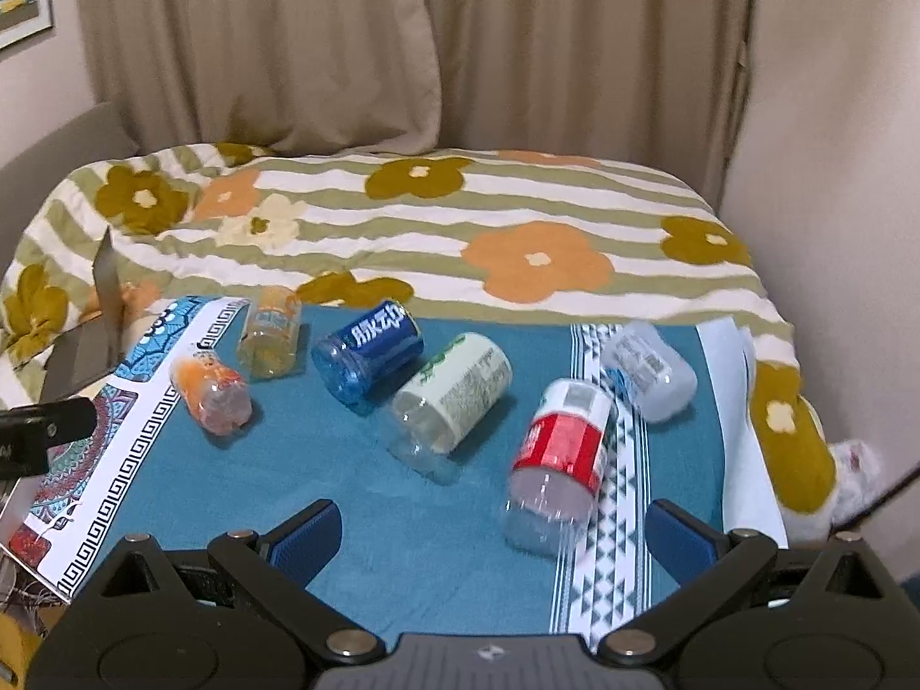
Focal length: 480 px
Q1. will need to grip the blue cup near 368,357, how wide is it
Tell me briefly.
A1. The blue cup near 368,357 is roughly 5.6 cm across.

Q2. Which one is deeper in the image, the orange cup near 212,395 or the red cup near 559,462? Use a full sentence.
A2. Between the red cup near 559,462 and the orange cup near 212,395, the object deeper in the scene is the orange cup.

Q3. How long would the blue cup near 368,357 be if I held it up to a ruler? Use a full sentence.
A3. The longest measurement of the blue cup near 368,357 is around 10.0 cm.

Q4. gripper aperture needed for the white-green cup near 451,402? Use a full sentence.
A4. From the image, the width of the white-green cup near 451,402 is estimated at 6.2 cm.

Q5. Hey, which is nearer the camera, the striped floral quilt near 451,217 or the teal mat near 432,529? Use a full sentence.
A5. Between the striped floral quilt and the teal mat, the lens is nearest to the teal mat.

